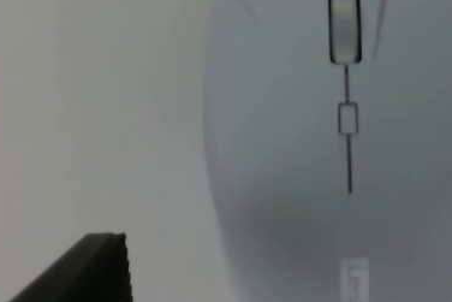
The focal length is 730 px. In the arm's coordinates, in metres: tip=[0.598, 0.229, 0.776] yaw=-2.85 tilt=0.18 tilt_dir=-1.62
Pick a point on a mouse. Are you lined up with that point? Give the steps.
Mouse: at (346, 128)
Where the gripper would land: (330, 196)
Error right in the image ≈ 0.003 m
Error up in the image ≈ 0.014 m
Image right, in the arm's axes = (cos(yaw), sin(yaw)) = (cos(-2.85), sin(-2.85)) = (-0.958, -0.287)
Image up, in the arm's axes = (-sin(yaw), cos(yaw)) = (0.287, -0.958)
Move = error right × image right + error up × image up = 0.003 × (-0.958, -0.287) + 0.014 × (0.287, -0.958) = (0.001, -0.014) m
New position = tip + move = (0.598, 0.229) + (0.001, -0.014) = (0.599, 0.215) m
Length of the move = √(0.001² + (-0.014)²) = 0.014 m
Lined up (within 0.02 m)? 0.014 < 0.02, so yes
